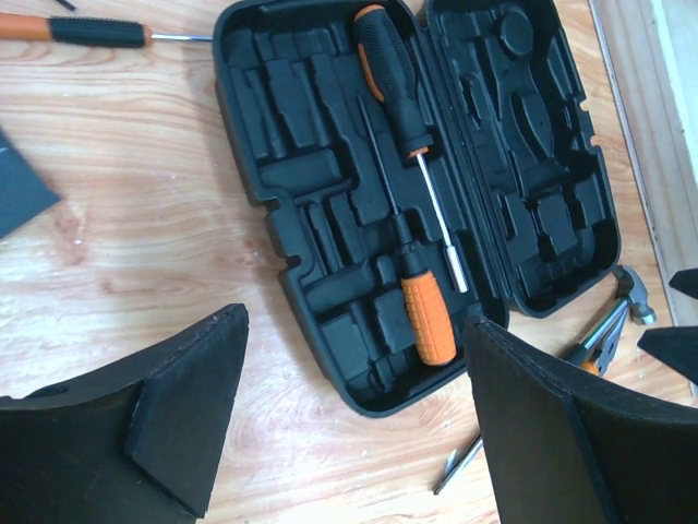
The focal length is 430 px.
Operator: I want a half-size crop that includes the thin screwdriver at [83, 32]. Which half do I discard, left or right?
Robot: Right.
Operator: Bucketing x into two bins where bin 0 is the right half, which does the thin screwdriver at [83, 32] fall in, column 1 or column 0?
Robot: Column 1.
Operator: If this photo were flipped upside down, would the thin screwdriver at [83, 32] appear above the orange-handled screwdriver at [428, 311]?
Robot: No.
